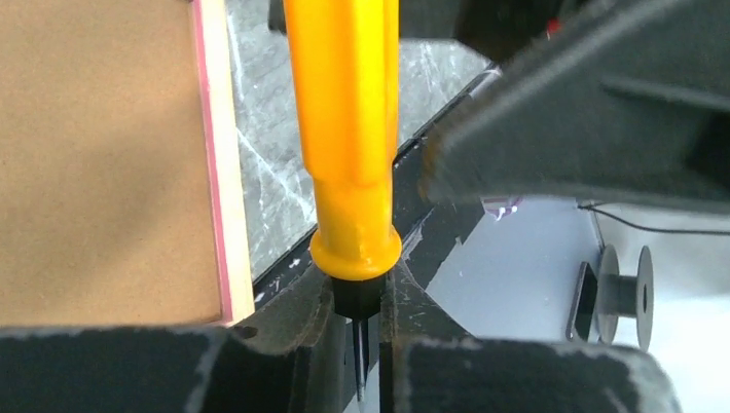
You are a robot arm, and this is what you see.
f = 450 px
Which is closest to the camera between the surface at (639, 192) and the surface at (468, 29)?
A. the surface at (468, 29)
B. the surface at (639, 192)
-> B
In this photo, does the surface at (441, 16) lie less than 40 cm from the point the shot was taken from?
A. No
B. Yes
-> B
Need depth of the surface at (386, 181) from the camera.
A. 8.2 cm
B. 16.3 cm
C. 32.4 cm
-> A
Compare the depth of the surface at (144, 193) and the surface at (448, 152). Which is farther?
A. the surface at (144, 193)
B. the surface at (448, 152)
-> A
